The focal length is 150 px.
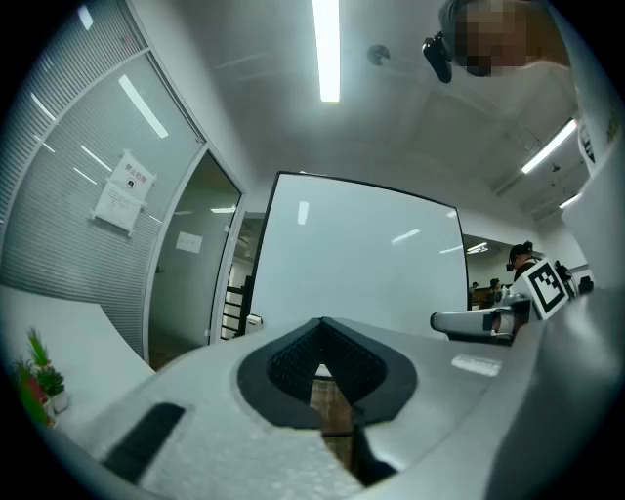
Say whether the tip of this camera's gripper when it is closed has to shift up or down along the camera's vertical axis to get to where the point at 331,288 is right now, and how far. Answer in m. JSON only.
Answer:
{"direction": "down", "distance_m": 0.110}

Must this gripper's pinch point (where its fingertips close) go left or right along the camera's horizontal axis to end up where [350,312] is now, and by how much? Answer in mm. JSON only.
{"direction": "right", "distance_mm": 136}

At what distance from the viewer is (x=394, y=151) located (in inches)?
84.23

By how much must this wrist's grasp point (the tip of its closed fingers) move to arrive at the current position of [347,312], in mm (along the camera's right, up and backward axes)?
(123, -209, -457)

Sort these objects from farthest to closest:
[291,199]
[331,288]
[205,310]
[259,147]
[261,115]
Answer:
1. [259,147]
2. [261,115]
3. [205,310]
4. [291,199]
5. [331,288]

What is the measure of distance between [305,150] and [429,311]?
9.119ft

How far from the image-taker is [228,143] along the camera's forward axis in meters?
1.433

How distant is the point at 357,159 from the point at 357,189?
2.031 meters

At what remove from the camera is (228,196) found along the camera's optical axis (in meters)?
1.722

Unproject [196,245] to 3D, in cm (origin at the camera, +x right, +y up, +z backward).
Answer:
(-127.4, 3.7, -133.9)

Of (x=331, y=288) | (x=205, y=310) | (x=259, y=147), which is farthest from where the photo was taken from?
(x=259, y=147)

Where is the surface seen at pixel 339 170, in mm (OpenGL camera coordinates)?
(400, 1296, -2235)

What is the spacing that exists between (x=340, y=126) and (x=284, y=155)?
1.073 m

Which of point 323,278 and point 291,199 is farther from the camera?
point 291,199

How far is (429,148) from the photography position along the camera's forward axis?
6.210 ft

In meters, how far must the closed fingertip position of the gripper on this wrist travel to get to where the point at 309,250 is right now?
0.521

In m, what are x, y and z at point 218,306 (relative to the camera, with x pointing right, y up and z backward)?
(-1.250, -0.740, -1.635)

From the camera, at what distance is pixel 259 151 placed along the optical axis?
2.150 m

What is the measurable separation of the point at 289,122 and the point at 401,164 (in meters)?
2.034

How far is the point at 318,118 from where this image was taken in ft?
5.939

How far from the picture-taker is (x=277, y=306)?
0.565 m

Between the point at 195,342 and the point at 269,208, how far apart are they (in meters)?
1.897

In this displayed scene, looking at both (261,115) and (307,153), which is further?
(307,153)

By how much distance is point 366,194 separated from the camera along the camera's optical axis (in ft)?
2.338

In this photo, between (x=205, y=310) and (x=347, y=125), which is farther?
(x=347, y=125)

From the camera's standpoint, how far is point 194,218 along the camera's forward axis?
1.263 meters

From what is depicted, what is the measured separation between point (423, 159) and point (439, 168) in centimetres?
42.5
